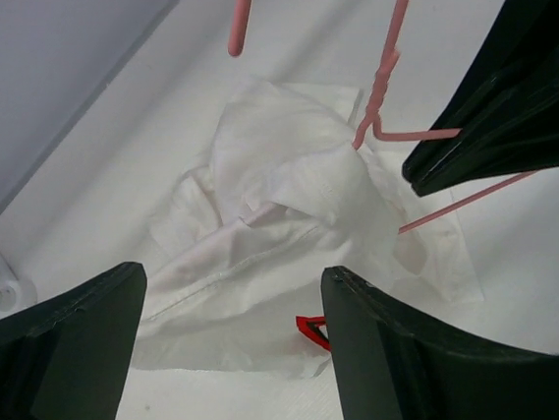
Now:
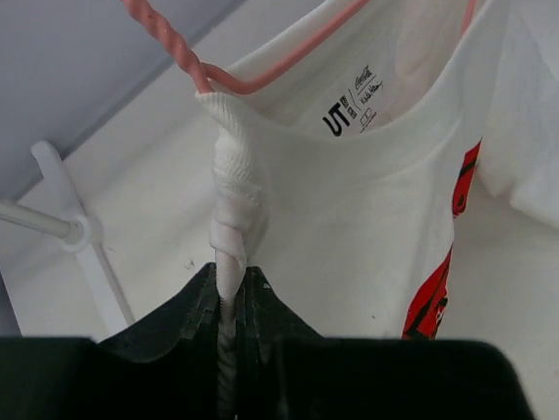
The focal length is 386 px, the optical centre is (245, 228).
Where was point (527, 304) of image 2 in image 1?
[404, 278]
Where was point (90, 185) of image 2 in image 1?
[17, 249]
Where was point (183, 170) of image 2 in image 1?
[102, 220]
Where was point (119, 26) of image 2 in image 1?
[17, 98]
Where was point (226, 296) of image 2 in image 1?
moved
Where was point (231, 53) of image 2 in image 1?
[127, 106]
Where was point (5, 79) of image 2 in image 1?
out of view
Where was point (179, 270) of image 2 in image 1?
hidden
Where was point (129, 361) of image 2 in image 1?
on the gripper
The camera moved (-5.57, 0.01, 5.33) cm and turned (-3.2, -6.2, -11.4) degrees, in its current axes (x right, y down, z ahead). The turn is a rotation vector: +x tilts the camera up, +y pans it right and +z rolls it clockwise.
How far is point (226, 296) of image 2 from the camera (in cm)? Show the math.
Same point in image 1: it moved, so can't triangulate
Depth ≈ 11.3 cm
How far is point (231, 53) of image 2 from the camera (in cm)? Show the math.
Same point in image 1: (127, 106)
Lens distortion: small
Without the rotation = (127, 106) rotated by (3.2, 6.2, 11.4) degrees = (197, 68)
Shift in x = 197 - 231 = -34 px
Pixels from centre = 197 - 245 = -48 px
Depth = (focal length · move right - pixels from centre · move ahead) / shift = (386 · (-5.57) - (-48) · 5.33) / (-34) = (-2150.02 - (-255.84)) / (-34) = -1894.18 / (-34) = 55.7 cm
